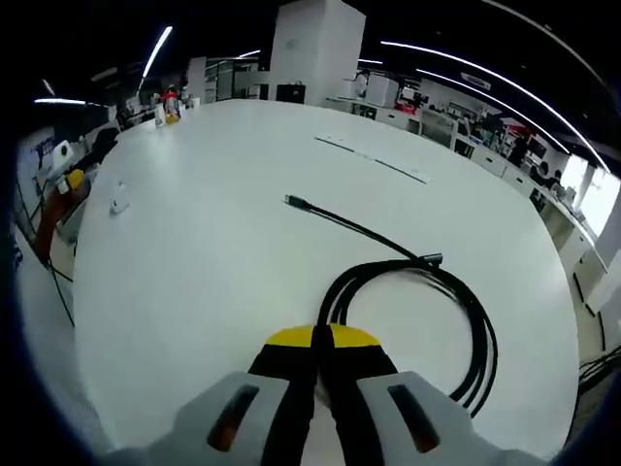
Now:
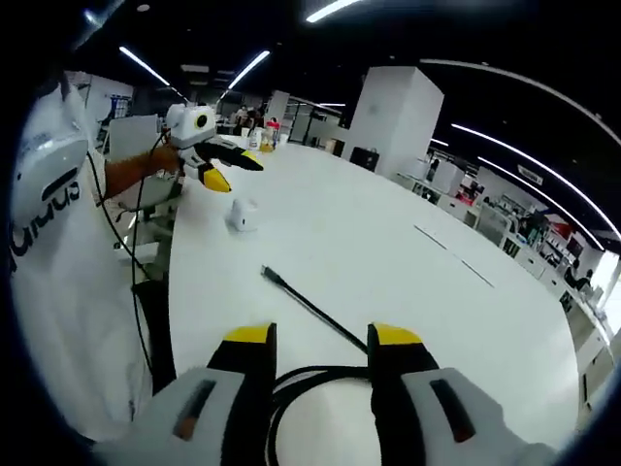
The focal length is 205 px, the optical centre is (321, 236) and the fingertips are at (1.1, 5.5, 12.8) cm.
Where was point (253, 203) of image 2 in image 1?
[121, 182]
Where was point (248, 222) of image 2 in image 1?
[121, 201]
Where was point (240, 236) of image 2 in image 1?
[119, 216]
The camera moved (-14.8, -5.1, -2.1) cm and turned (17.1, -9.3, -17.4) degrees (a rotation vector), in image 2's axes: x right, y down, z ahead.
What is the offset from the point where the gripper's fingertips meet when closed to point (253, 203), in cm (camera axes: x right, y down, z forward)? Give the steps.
Same point in image 1: (121, 182)
Lens distortion: too large to triangulate
Depth ≈ 30.3 cm
Right of the camera ≈ -10.5 cm
Down from the camera ≈ -5.2 cm
From the fingertips = (right, down, depth) - fingertips = (-10.5, -5.2, 30.3) - (1.1, 5.5, 12.8) = (-11.6, -10.7, 17.5) cm
Between the fingers? no
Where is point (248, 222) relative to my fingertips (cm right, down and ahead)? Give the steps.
Same point in image 1: (121, 201)
Lens distortion: too large to triangulate
Depth ≈ 28.8 cm
Right of the camera ≈ -10.7 cm
Down from the camera ≈ -2.1 cm
From the fingertips = (right, down, depth) - fingertips = (-10.7, -2.1, 28.8) - (1.1, 5.5, 12.8) = (-11.8, -7.6, 16.0) cm
Between the fingers? no
